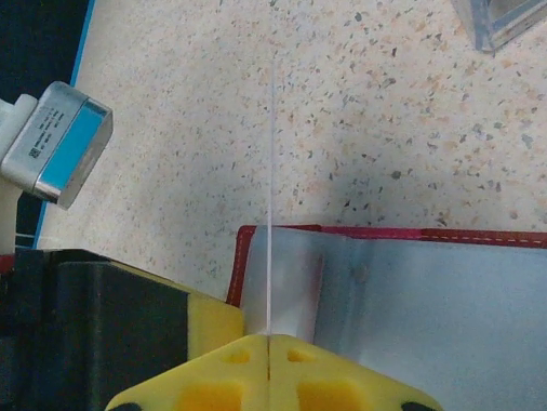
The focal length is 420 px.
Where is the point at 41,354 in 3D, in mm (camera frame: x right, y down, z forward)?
(-77, 50, 138)

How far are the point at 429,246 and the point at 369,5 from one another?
0.106m

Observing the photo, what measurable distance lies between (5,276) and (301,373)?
0.356 ft

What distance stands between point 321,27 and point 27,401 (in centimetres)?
18.8

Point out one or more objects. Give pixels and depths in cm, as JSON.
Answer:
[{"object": "card", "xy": [271, 229], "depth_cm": 18.1}]

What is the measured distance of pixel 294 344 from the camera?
85 mm

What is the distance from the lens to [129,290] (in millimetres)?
146

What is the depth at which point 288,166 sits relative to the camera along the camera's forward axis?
0.642ft

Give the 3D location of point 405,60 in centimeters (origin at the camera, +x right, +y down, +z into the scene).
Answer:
(4.8, -5.3, 15.5)

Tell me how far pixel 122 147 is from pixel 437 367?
0.331 metres

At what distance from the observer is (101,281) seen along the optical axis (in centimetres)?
14.2

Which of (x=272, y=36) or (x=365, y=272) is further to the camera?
(x=272, y=36)

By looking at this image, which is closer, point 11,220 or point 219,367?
point 219,367

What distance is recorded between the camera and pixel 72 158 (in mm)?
151

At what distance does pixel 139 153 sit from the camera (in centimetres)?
34.2

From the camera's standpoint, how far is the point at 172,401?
6.5cm

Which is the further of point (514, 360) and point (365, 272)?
point (365, 272)

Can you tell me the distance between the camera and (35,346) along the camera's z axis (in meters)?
0.137
